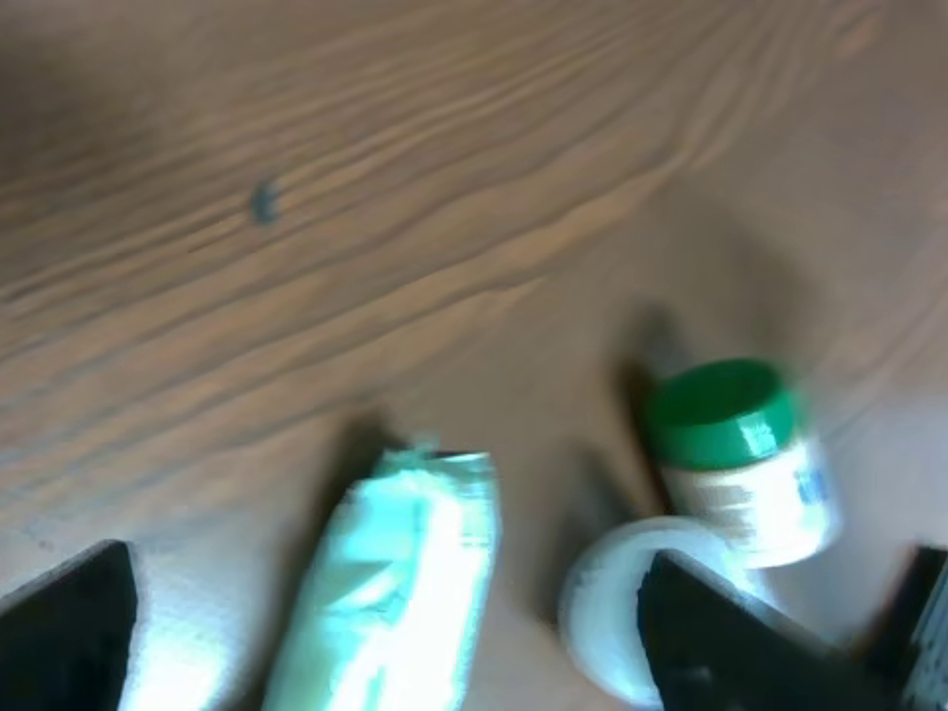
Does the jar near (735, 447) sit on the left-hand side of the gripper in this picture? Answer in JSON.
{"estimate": false}
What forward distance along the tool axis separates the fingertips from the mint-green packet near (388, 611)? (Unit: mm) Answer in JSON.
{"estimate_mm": 81}
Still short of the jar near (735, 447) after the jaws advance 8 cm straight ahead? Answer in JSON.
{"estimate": true}
